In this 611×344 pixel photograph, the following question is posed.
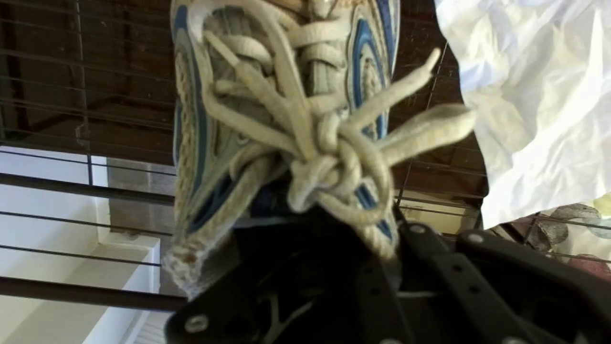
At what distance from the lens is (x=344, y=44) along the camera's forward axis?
11.0 cm

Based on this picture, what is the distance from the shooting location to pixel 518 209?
260 millimetres

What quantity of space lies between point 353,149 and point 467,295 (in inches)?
1.80

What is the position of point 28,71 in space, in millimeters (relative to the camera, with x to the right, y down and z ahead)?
(-430, -158, 541)

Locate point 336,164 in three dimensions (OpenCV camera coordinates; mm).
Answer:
(8, -3, 91)

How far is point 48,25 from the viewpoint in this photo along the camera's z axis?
0.503 m

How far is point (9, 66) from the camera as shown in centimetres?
52.6

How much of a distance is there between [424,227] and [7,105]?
0.670m

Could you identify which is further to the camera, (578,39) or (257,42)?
(578,39)

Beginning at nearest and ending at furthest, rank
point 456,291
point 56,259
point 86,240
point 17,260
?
point 456,291, point 17,260, point 56,259, point 86,240

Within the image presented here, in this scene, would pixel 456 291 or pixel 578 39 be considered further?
pixel 578 39

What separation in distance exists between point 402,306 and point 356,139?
0.044 metres

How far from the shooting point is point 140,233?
1.515 meters

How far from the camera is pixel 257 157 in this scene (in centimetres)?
10.3

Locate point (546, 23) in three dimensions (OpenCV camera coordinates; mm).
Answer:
(143, -90, 210)

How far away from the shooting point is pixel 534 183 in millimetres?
252

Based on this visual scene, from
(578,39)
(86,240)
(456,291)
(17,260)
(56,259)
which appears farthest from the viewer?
(86,240)

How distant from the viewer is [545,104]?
0.725 feet

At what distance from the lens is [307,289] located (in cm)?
11.0

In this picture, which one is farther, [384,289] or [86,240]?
[86,240]

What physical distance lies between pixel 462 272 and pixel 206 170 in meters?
0.081

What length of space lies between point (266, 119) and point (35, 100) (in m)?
0.640

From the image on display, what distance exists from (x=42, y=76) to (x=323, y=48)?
623 millimetres
